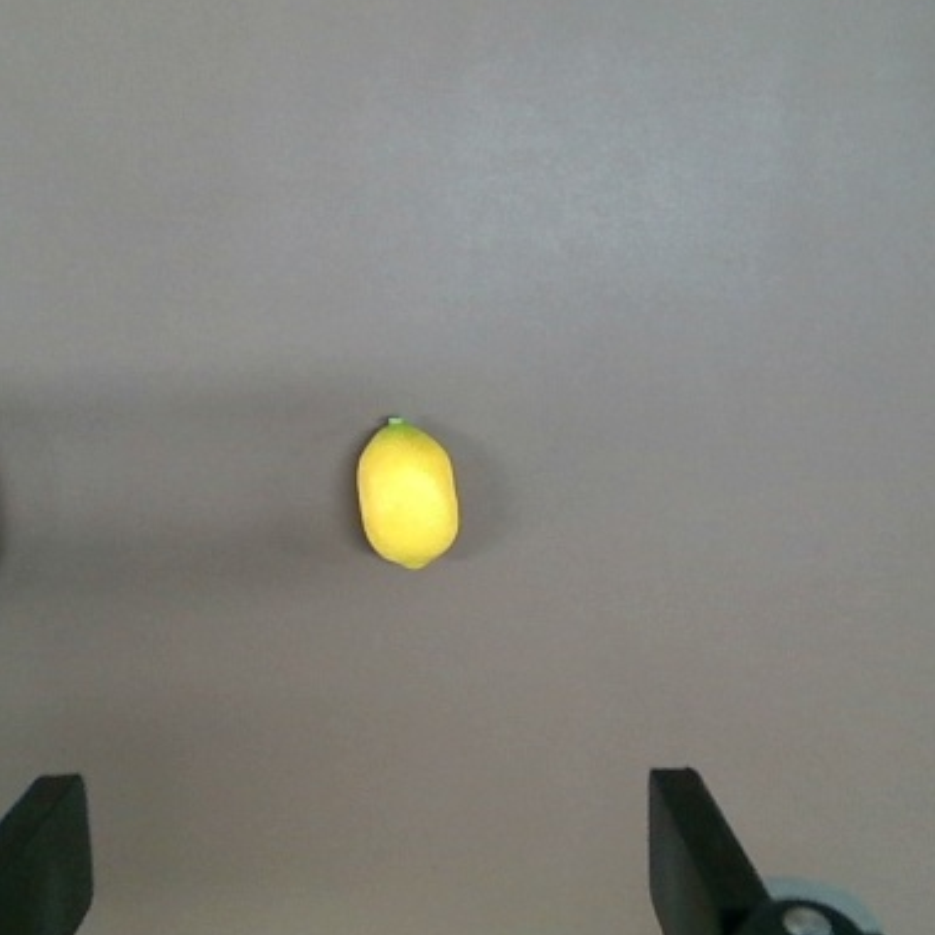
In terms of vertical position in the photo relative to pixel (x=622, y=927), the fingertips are further up.
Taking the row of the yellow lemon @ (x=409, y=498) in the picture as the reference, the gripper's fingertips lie below it.
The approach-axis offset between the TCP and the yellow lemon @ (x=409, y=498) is 15 in.
